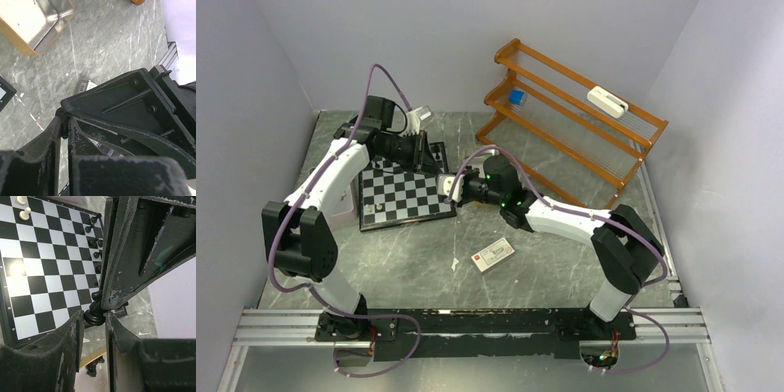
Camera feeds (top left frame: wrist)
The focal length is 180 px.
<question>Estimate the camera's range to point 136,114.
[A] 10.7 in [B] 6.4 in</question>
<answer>B</answer>
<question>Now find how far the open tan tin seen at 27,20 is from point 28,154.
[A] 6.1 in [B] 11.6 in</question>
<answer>B</answer>
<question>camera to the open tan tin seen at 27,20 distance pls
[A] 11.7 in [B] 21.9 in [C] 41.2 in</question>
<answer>A</answer>
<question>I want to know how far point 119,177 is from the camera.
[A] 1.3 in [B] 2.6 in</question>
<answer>A</answer>
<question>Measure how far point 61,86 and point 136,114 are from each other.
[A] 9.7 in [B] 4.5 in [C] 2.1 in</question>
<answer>A</answer>
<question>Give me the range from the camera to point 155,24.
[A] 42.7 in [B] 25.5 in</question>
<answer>B</answer>
